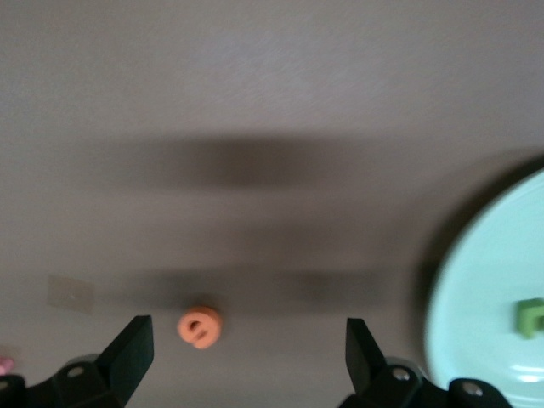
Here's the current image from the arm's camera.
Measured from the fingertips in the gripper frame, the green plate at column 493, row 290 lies 5.8in to the right, 0.1in up and 1.5in forward.
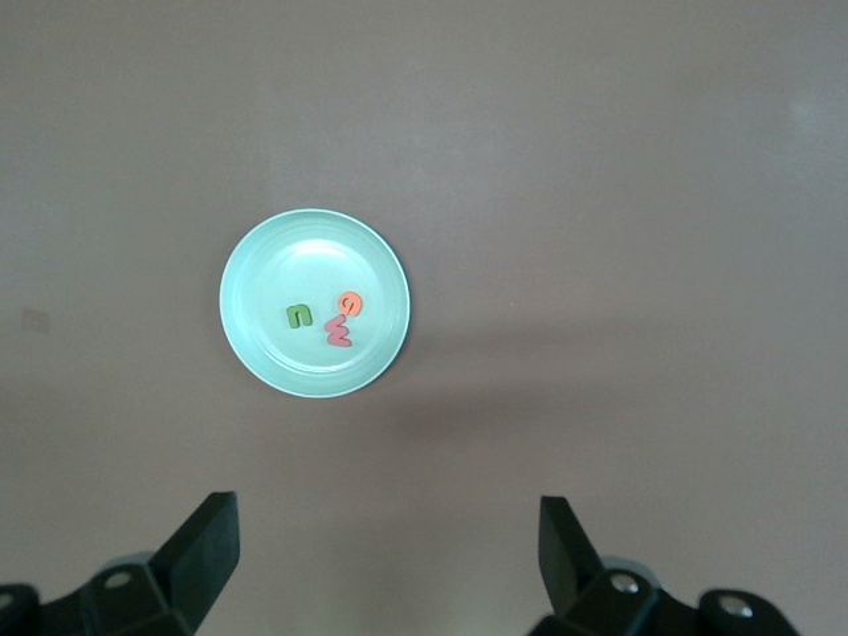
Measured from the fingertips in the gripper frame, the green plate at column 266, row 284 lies 6.2in to the left, 2.1in up and 15.6in forward.
